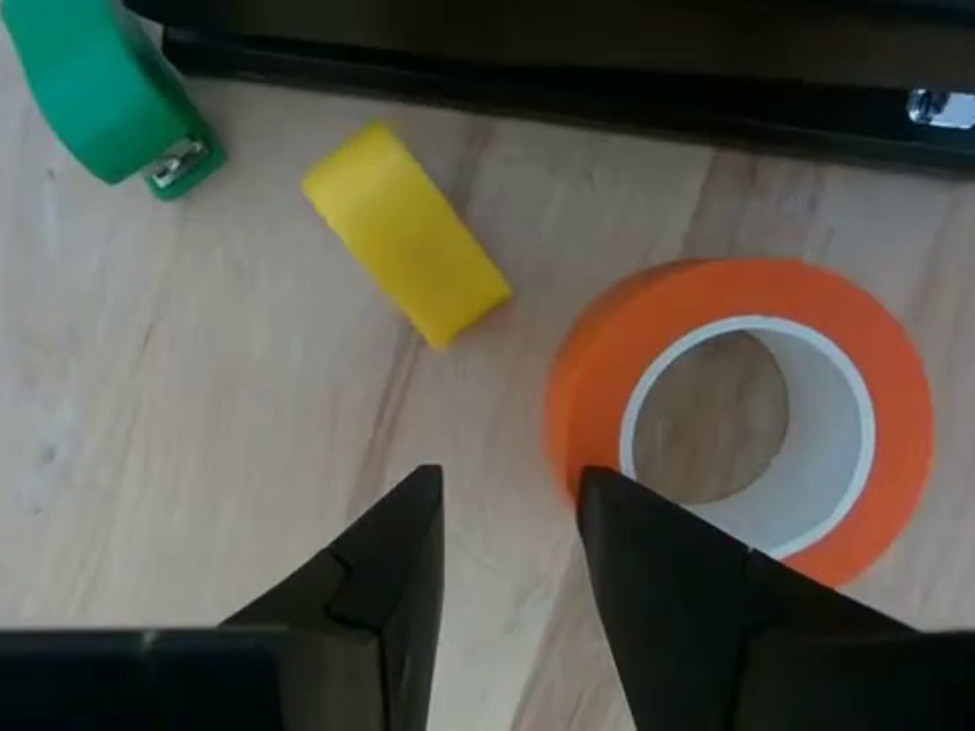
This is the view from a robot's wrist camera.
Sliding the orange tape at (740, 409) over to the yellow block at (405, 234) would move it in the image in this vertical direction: up.
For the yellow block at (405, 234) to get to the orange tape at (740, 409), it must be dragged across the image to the right.
